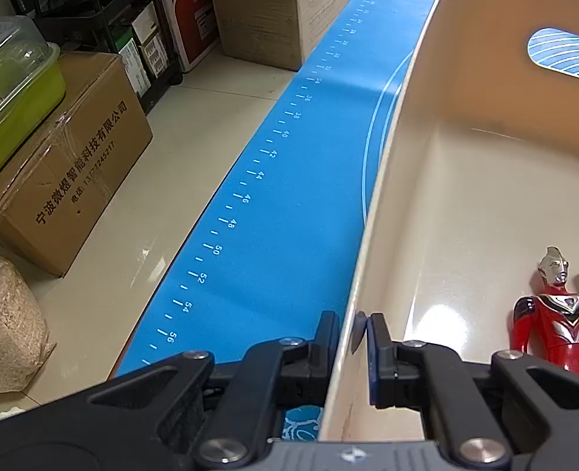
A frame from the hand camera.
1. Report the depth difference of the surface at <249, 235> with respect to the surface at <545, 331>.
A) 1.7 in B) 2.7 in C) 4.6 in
B)
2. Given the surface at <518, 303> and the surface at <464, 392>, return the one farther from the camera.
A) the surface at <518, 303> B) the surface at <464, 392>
A)
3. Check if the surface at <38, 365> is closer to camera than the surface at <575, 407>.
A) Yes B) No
B)
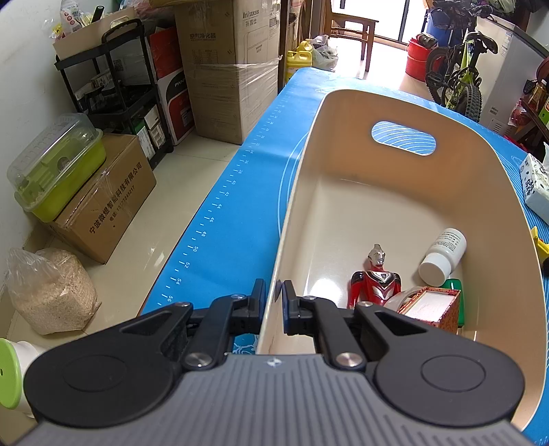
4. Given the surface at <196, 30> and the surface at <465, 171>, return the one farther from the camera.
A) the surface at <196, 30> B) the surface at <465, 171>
A)
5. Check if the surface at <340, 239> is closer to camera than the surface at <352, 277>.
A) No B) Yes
A)
